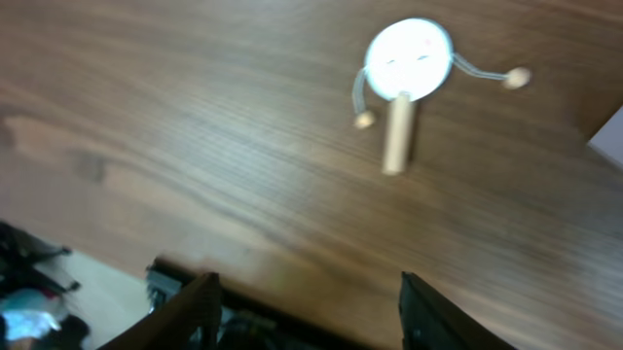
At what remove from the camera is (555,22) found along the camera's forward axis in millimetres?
181

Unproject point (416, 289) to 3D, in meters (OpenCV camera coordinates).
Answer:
(0.027, 0.029, 0.081)

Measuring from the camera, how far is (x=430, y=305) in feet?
0.234

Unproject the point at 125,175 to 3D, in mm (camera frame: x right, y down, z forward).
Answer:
(-201, 0, 338)

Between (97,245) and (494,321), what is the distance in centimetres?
47.1

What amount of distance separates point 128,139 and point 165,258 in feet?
0.506

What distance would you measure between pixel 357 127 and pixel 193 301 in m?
0.191

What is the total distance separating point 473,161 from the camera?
22.9 cm

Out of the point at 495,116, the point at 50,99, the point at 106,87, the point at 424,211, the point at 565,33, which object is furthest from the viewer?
the point at 50,99

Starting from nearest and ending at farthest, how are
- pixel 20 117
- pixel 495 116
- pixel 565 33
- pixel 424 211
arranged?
pixel 565 33, pixel 495 116, pixel 424 211, pixel 20 117

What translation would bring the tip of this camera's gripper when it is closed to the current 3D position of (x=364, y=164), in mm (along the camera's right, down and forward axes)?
(43, -43, 160)

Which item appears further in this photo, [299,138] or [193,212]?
[193,212]

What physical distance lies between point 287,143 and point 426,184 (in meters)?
0.117

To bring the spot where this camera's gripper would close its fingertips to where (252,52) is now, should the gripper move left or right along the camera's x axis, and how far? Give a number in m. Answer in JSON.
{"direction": "left", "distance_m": 0.044}

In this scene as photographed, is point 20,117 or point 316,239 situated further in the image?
point 20,117

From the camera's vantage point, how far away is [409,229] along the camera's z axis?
27.1 centimetres

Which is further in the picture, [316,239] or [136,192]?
[136,192]

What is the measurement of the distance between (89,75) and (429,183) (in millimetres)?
318

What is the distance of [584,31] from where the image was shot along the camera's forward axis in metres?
0.179

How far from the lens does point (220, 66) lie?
0.250 metres

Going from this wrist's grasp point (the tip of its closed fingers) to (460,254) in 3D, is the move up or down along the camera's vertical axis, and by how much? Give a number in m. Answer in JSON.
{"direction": "down", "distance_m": 0.033}

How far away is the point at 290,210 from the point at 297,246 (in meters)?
0.042

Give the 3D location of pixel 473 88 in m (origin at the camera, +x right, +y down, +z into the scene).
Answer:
(0.107, -0.058, 0.208)

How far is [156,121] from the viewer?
293mm

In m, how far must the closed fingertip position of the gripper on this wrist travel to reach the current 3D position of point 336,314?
0.277

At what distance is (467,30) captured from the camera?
19.4 cm

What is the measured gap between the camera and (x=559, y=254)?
9.57 inches
